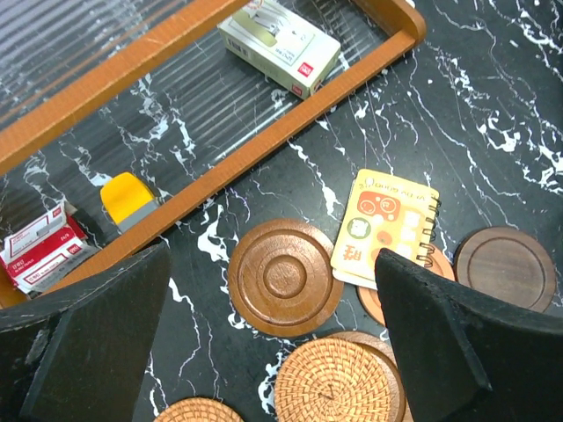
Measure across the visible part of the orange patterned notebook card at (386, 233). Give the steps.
True size: about 7.9 cm
Edge pixels: (343, 221), (428, 245)
Apparent size = sqrt((428 - 343)^2 + (245 - 221)^2) = 88 px
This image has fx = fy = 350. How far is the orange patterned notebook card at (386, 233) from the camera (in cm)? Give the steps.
Depth = focal length * true size / apparent size = 350 * 7.9 / 88 = 31.4 cm
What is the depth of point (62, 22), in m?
0.301
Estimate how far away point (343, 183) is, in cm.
34.8
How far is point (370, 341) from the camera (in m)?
0.305
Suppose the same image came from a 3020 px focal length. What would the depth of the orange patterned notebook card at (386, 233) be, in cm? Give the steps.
Depth = focal length * true size / apparent size = 3020 * 7.9 / 88 = 271.1 cm
